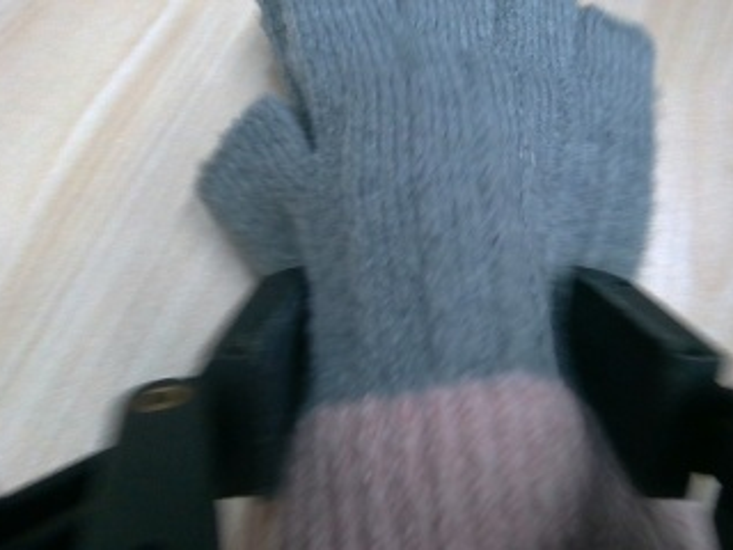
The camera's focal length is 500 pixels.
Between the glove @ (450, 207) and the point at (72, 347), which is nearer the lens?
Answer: The glove @ (450, 207)
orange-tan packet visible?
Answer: No
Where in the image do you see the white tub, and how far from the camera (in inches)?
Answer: Not in frame
